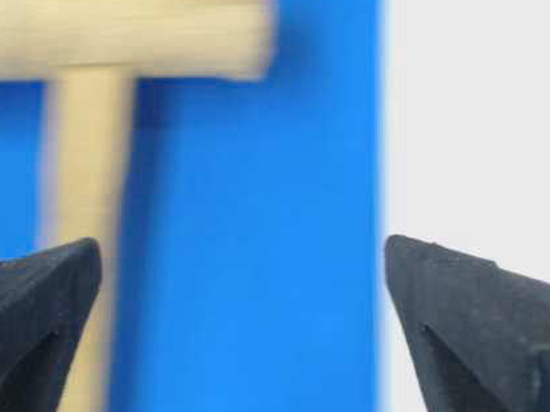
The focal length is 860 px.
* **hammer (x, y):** x=94, y=16
